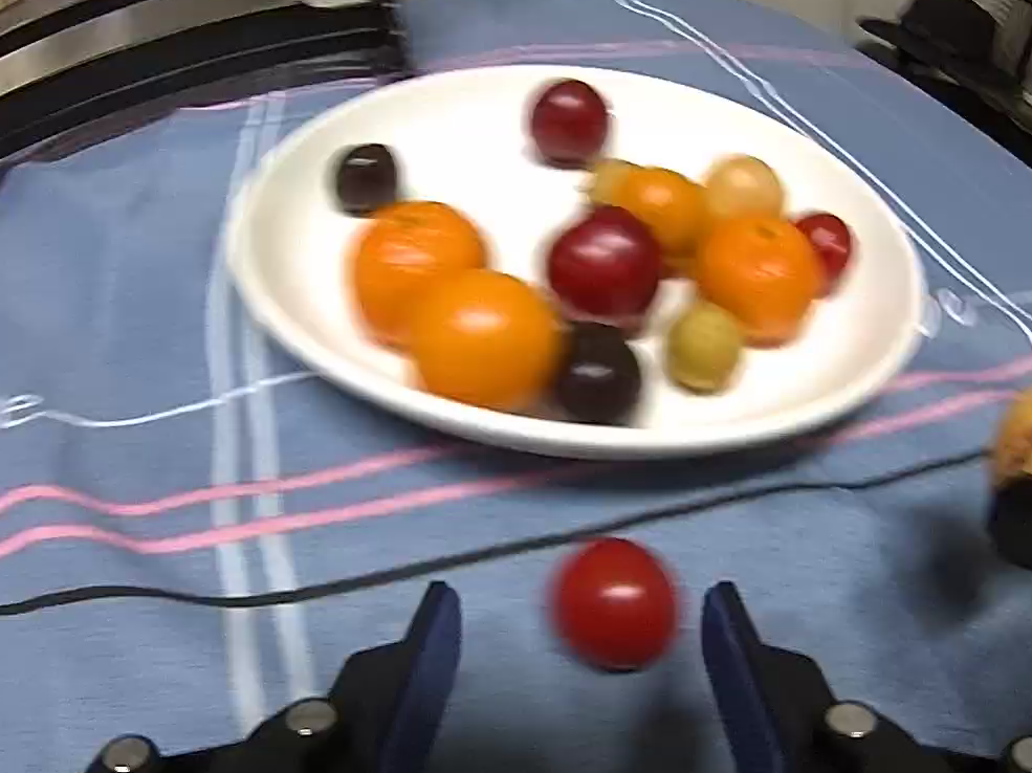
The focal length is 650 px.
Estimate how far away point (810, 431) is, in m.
0.195
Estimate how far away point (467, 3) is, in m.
0.457
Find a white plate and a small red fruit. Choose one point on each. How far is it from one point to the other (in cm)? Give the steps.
White plate: at (850, 385), depth ≈ 16.2 cm
Small red fruit: at (615, 604), depth ≈ 13.1 cm
Gap in the image plane ≈ 8.1 cm
Depth gap = 16.2 − 13.1 = 3.1 cm
Straight-line distance = √(gap in the image plane² + depth gap²) = √(8.1² + 3.1²) = 8.7 cm
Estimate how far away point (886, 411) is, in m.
0.200
